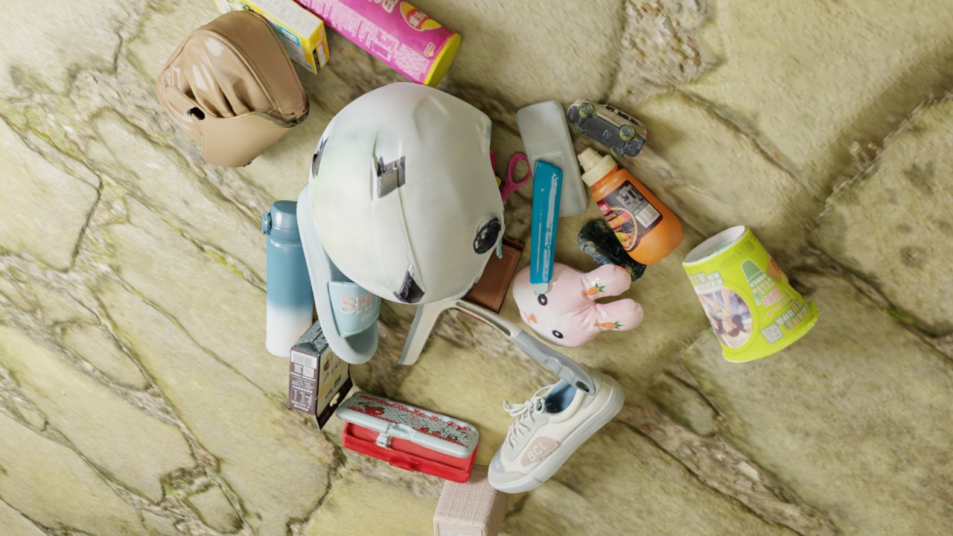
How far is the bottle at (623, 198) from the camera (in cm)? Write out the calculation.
Opposite edges: (577, 156), (672, 251)
Actual size across the view ≈ 15.2 cm
Size in the image = √((672 - 577)² + (251 - 156)²) = 134 px
Focal length ≈ 680 px
Depth = focal length · actual size / size in the image = 680 · 15.2 / 134 = 77.1 cm
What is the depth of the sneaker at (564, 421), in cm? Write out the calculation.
Opposite edges: (493, 488), (610, 376)
Actual size across the view ≈ 21.6 cm
Size in the image = √((610 - 493)² + (488 - 376)²) = 162 px
Depth = focal length · actual size / size in the image = 680 · 21.6 / 162 = 90.7 cm
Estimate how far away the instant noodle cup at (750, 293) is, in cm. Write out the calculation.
Opposite edges: (720, 232), (780, 351)
Actual size across the view ≈ 14.7 cm
Size in the image = √((780 - 720)² + (351 - 232)²) = 133 px
Depth = focal length · actual size / size in the image = 680 · 14.7 / 133 = 75.2 cm
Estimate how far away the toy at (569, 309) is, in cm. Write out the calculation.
Opposite edges: (517, 305), (641, 305)
Actual size across the view ≈ 15.1 cm
Size in the image = 641 - 517 = 124 px
Depth = focal length · actual size / size in the image = 680 · 15.1 / 124 = 82.8 cm
